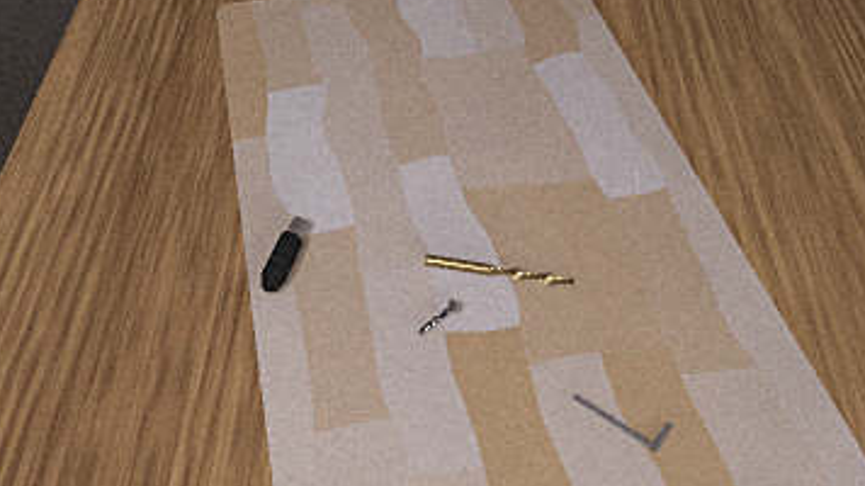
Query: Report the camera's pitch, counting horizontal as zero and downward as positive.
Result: 51°
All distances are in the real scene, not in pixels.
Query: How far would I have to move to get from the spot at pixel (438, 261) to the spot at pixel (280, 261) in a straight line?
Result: 82mm
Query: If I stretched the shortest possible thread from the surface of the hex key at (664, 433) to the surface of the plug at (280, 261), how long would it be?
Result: 153mm
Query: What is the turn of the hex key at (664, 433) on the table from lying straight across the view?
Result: 36°
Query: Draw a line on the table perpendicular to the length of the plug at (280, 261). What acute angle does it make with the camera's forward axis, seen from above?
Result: 75°
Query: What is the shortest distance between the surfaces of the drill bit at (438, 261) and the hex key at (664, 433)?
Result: 60mm
